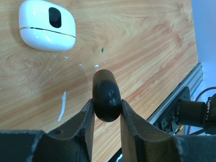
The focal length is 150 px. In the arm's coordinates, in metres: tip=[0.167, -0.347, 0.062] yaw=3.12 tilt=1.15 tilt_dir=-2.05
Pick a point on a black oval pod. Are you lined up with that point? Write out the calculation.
Black oval pod: at (105, 89)
Spot straight below the gripper: (77, 101)
Gap right in the image ~ -0.020 m, ignoring height (the point only appears right of the landing spot because of the viewpoint)
Gap up in the image ~ 0.012 m
Image right, in the arm's axes = (cos(yaw), sin(yaw)) = (cos(3.12), sin(3.12)) = (-1.000, 0.022)
Image up, in the arm's axes = (-sin(yaw), cos(yaw)) = (-0.022, -1.000)
Move = gap right * image right + gap up * image up = -0.020 * (-1.000, 0.022) + 0.012 * (-0.022, -1.000) = (0.020, -0.012) m
Goal = tip + move = (0.167, -0.347) + (0.020, -0.012) = (0.187, -0.359) m
Distance to move = sqrt(0.020**2 + (-0.012)**2) = 0.023 m
Lined up (within 0.02 m)? 0.023 >= 0.02, so no
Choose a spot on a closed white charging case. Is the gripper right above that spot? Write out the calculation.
Closed white charging case: at (46, 25)
Spot straight below the gripper: (77, 101)
Gap right in the image ~ -0.053 m
Gap up in the image ~ 0.069 m
Image right, in the arm's axes = (cos(yaw), sin(yaw)) = (cos(3.12), sin(3.12)) = (-1.000, 0.022)
Image up, in the arm's axes = (-sin(yaw), cos(yaw)) = (-0.022, -1.000)
Move = gap right * image right + gap up * image up = -0.053 * (-1.000, 0.022) + 0.069 * (-0.022, -1.000) = (0.051, -0.070) m
Goal = tip + move = (0.167, -0.347) + (0.051, -0.070) = (0.218, -0.417) m
Distance to move = sqrt(0.051**2 + (-0.070)**2) = 0.087 m
Lined up (within 0.02 m)? 0.087 >= 0.02, so no
